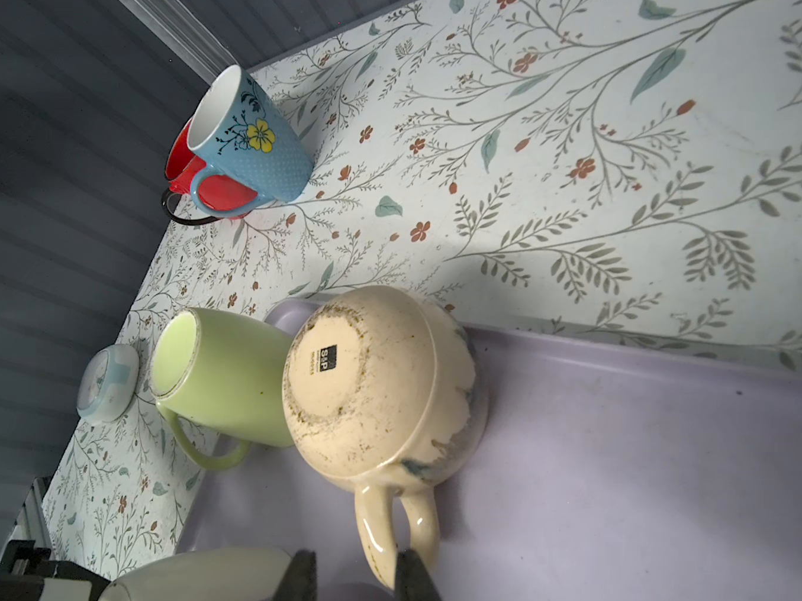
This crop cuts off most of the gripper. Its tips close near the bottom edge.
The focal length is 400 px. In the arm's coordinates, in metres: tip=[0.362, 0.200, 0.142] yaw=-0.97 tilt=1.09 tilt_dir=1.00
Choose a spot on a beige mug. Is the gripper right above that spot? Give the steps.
Beige mug: at (382, 380)
Spot straight below the gripper: (518, 567)
Error right in the image: about -0.016 m
Error up in the image: about 0.065 m
Image right, in the arm's axes = (cos(yaw), sin(yaw)) = (cos(-0.97), sin(-0.97)) = (0.565, -0.825)
Image up, in the arm's axes = (-sin(yaw), cos(yaw)) = (0.825, 0.565)
Move = error right * image right + error up * image up = -0.016 * (0.565, -0.825) + 0.065 * (0.825, 0.565) = (0.045, 0.050) m
Target = tip + move = (0.362, 0.200) + (0.045, 0.050) = (0.407, 0.250) m
Distance to move = sqrt(0.045^2 + 0.050^2) = 0.067 m
Lined up (within 0.02 m)? 0.067 >= 0.02, so no
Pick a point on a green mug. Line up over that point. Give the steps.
Green mug: at (220, 354)
Spot straight below the gripper: (518, 567)
Error right in the image: about -0.131 m
Error up in the image: about 0.111 m
Image right, in the arm's axes = (cos(yaw), sin(yaw)) = (cos(-0.97), sin(-0.97)) = (0.565, -0.825)
Image up, in the arm's axes = (-sin(yaw), cos(yaw)) = (0.825, 0.565)
Move = error right * image right + error up * image up = -0.131 * (0.565, -0.825) + 0.111 * (0.825, 0.565) = (0.018, 0.171) m
Target = tip + move = (0.362, 0.200) + (0.018, 0.171) = (0.380, 0.371) m
Distance to move = sqrt(0.018^2 + 0.171^2) = 0.172 m
Lined up before the move (within 0.02 m)? 0.172 >= 0.02, so no
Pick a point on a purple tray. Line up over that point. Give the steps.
Purple tray: at (693, 516)
Spot straight below the gripper: (518, 567)
Error right in the image: about 0.070 m
Error up in the image: about 0.016 m
Image right, in the arm's axes = (cos(yaw), sin(yaw)) = (cos(-0.97), sin(-0.97)) = (0.565, -0.825)
Image up, in the arm's axes = (-sin(yaw), cos(yaw)) = (0.825, 0.565)
Move = error right * image right + error up * image up = 0.070 * (0.565, -0.825) + 0.016 * (0.825, 0.565) = (0.053, -0.049) m
Target = tip + move = (0.362, 0.200) + (0.053, -0.049) = (0.415, 0.151) m
Distance to move = sqrt(0.053^2 + (-0.049)^2) = 0.072 m
Lined up before the move (within 0.02 m)? 0.072 >= 0.02, so no
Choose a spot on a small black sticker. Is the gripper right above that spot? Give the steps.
Small black sticker: at (327, 358)
Spot straight below the gripper: (518, 567)
Error right in the image: about -0.044 m
Error up in the image: about 0.081 m
Image right, in the arm's axes = (cos(yaw), sin(yaw)) = (cos(-0.97), sin(-0.97)) = (0.565, -0.825)
Image up, in the arm's axes = (-sin(yaw), cos(yaw)) = (0.825, 0.565)
Move = error right * image right + error up * image up = -0.044 * (0.565, -0.825) + 0.081 * (0.825, 0.565) = (0.042, 0.082) m
Target = tip + move = (0.362, 0.200) + (0.042, 0.082) = (0.404, 0.282) m
Distance to move = sqrt(0.042^2 + 0.082^2) = 0.092 m
Lined up (within 0.02 m)? 0.092 >= 0.02, so no
